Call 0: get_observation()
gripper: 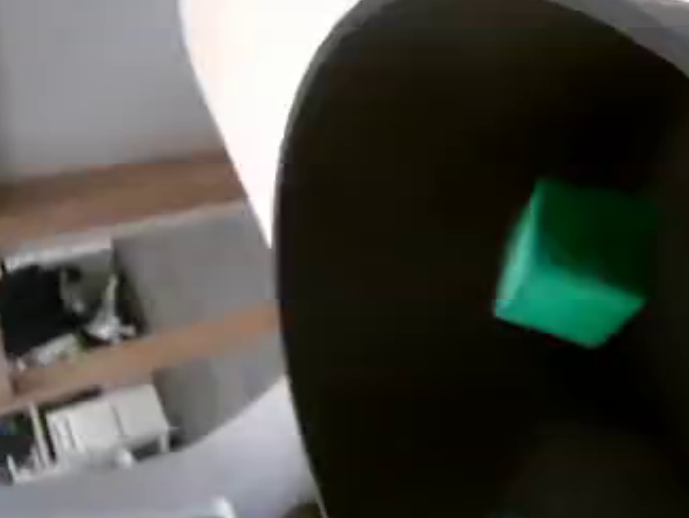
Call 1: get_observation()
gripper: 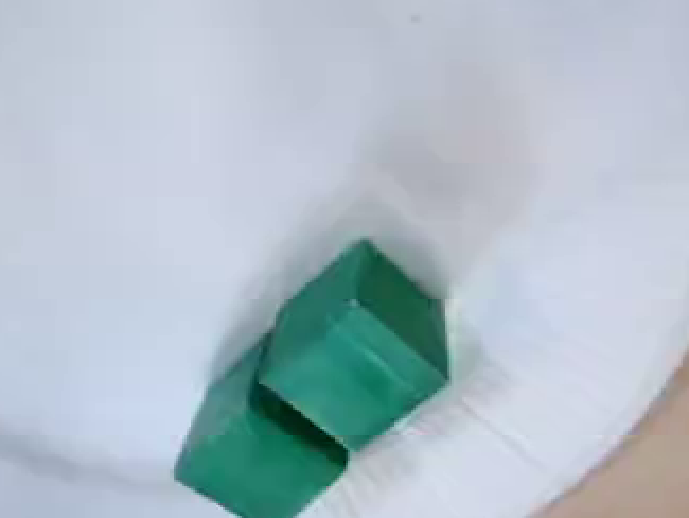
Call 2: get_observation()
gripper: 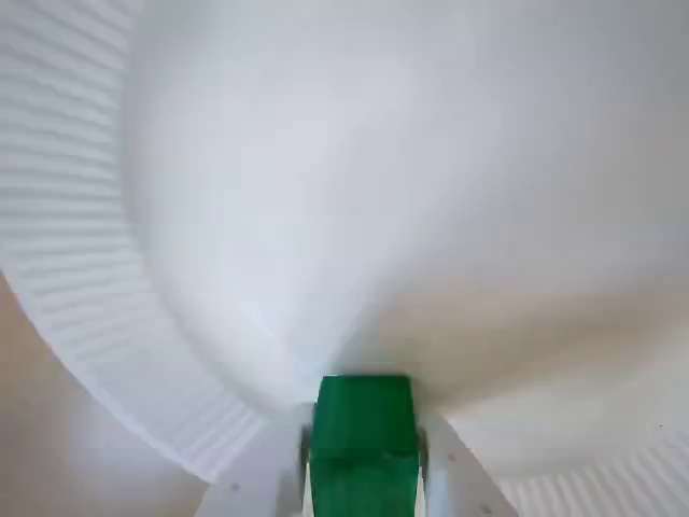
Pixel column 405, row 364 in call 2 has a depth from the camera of 11.0 centimetres.
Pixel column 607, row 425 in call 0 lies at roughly 20.0 centimetres from the camera.
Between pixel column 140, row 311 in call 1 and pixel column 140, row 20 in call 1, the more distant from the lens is pixel column 140, row 311 in call 1.
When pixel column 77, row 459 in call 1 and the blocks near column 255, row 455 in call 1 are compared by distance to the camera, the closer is the blocks near column 255, row 455 in call 1.
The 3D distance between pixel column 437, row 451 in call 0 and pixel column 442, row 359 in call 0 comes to 2.5 centimetres.
